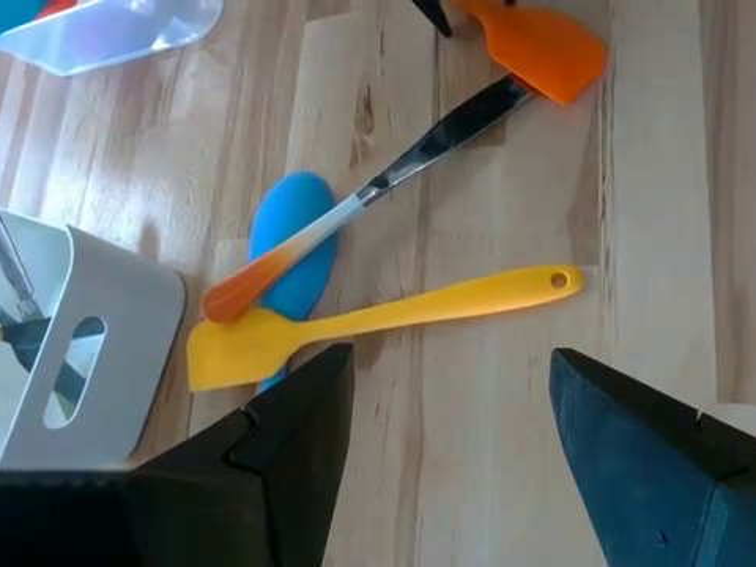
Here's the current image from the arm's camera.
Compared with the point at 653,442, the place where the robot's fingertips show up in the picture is higher.
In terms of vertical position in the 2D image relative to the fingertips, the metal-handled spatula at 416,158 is further up.
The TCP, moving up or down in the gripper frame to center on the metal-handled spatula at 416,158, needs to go 3 cm up.
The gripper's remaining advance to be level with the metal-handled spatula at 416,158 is 17 cm.
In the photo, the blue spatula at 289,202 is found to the left of the gripper.
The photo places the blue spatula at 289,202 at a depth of 29 cm.
